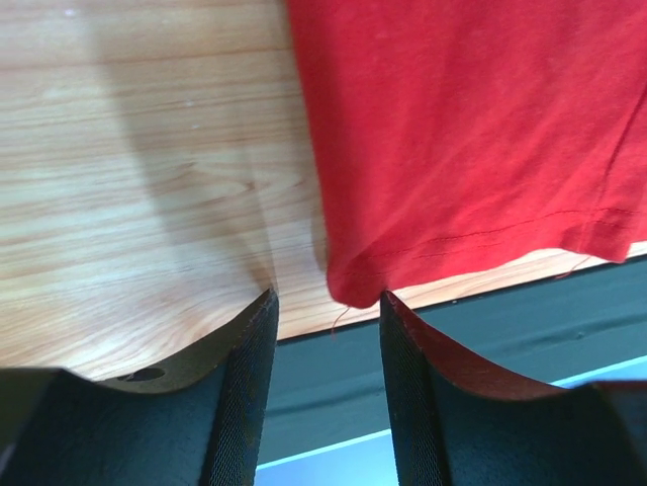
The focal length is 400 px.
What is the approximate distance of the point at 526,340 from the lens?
0.732 feet

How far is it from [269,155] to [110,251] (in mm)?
56

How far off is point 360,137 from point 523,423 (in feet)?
0.266

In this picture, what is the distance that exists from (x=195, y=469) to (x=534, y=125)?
127 mm

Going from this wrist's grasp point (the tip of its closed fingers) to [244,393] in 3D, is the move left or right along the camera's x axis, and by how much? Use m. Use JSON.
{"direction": "left", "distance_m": 0.019}

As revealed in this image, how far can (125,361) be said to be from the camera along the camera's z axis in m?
0.155

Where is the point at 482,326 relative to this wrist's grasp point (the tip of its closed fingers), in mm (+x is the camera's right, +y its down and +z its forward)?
(79, 21, 52)

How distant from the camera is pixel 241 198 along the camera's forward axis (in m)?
0.117

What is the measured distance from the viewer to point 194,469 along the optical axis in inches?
2.57

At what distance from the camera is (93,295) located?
12.7 centimetres

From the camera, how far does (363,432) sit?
249 millimetres

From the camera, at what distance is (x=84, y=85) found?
8.6 cm

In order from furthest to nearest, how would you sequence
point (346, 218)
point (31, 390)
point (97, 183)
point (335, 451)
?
point (335, 451) > point (346, 218) > point (97, 183) > point (31, 390)

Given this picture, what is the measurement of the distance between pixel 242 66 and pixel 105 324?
102mm

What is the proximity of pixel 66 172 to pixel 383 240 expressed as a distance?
0.311 ft

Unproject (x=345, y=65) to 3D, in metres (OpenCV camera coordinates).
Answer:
(0.004, -0.044, 0.095)

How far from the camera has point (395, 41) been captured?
0.310 ft

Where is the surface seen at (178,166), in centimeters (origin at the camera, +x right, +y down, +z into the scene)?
(-4.1, -2.1, 10.5)

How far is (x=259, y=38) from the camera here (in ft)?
0.292

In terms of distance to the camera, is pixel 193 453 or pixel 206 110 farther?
pixel 206 110

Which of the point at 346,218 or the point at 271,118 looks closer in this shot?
the point at 271,118

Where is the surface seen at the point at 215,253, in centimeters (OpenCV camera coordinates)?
(-3.7, 0.3, 12.8)

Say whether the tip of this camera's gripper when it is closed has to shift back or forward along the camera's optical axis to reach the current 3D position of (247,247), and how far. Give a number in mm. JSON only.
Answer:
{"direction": "back", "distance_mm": 19}

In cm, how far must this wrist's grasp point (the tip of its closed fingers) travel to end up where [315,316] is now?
1.9

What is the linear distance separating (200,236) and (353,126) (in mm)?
57

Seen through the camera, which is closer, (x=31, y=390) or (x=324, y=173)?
(x=31, y=390)

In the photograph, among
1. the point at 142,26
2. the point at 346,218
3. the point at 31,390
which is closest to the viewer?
the point at 31,390
